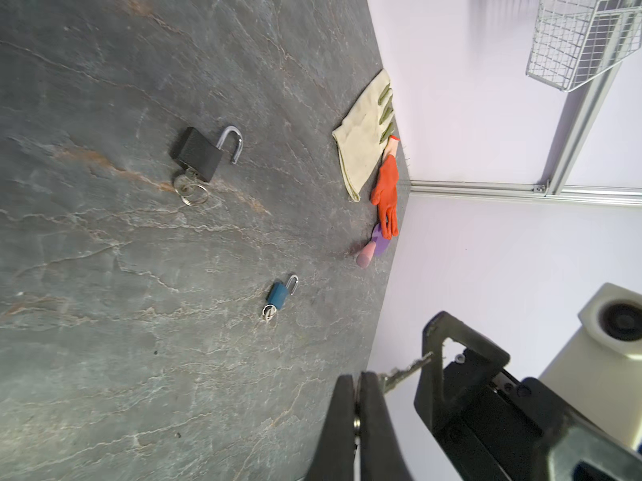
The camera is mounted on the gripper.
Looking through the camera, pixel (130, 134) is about 20.0cm away.
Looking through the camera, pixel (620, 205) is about 61.6cm away.
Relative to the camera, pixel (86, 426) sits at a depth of 20.2cm.
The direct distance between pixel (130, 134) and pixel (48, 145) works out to 4.2cm.
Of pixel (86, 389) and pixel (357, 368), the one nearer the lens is pixel (86, 389).
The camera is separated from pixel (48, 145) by 16.9cm.
